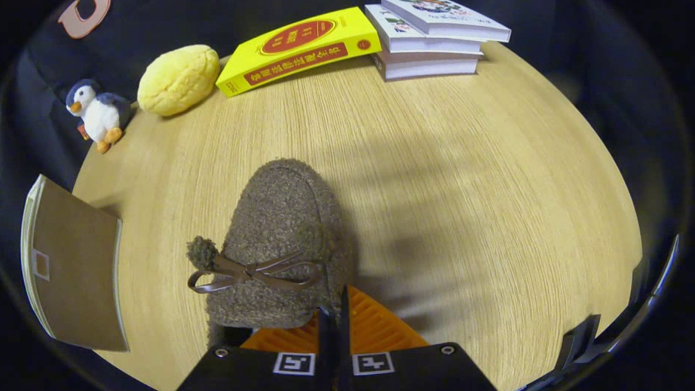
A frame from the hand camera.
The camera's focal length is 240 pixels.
How far are the yellow box at (299,51) and the spot at pixel (390,272) from each other? In centimeters, please. Roughly is fine. Number only. Answer: 32
Depth to the wooden table at (484,211), please. In centimeters, please. Roughly is fine. Number only. Answer: 20
Please report the distance between the lens and the yellow bun-shaped plush at (179,79). In centimeters, please. Roughly is fine. Number only. Answer: 28
9 cm — is the brown fuzzy shoe at (284,233) closer than that to the camera? Answer: No.
What's the range from the camera to the yellow box at (299,51)? In centimeters, please. Roughly is fine. Number only. Answer: 27
I need to know: is the spot at pixel (149,157) over 20 cm from the camera? Answer: Yes.
Please tell me whether the spot at pixel (442,349) or the spot at pixel (217,91) is farther from the camera. Answer: spot at pixel (217,91)
